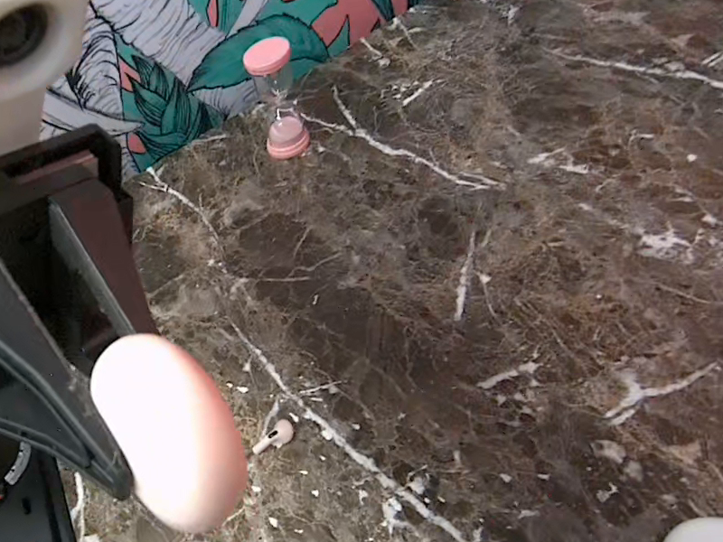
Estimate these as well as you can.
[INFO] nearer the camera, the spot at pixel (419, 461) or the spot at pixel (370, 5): spot at pixel (419, 461)
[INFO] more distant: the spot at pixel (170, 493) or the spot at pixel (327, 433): spot at pixel (327, 433)
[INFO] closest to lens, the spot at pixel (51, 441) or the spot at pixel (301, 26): spot at pixel (51, 441)
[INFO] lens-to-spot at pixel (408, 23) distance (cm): 76.0
